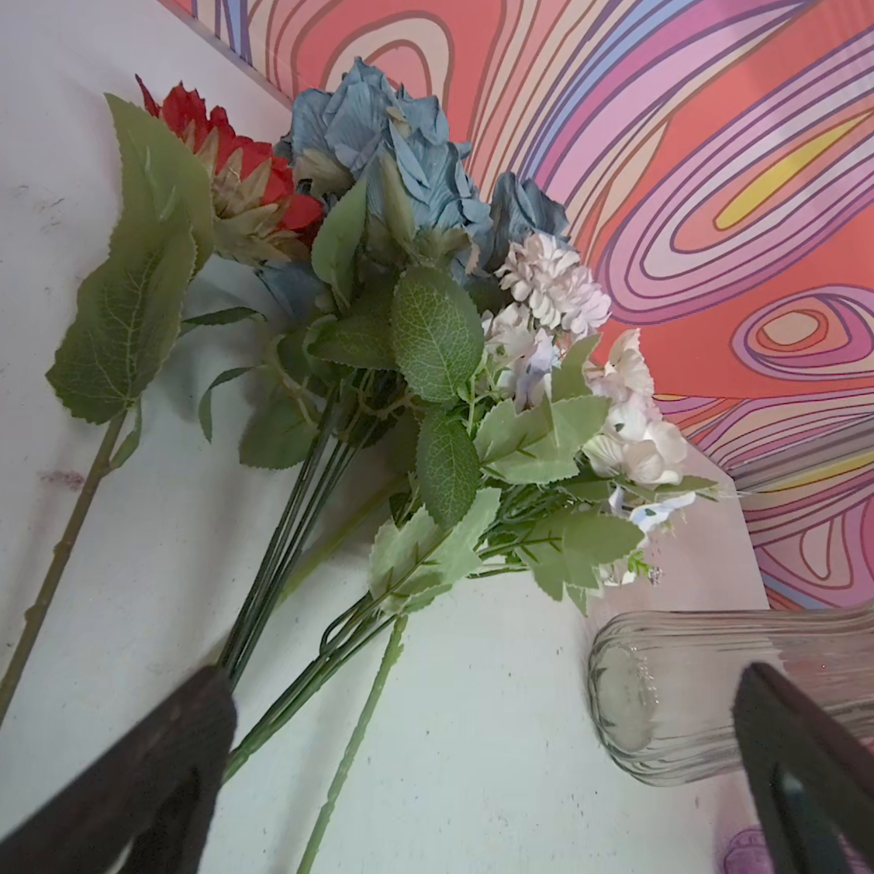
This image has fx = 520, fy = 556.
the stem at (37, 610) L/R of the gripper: Left
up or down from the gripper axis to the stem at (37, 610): Down
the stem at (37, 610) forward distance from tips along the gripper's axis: 2.7 inches
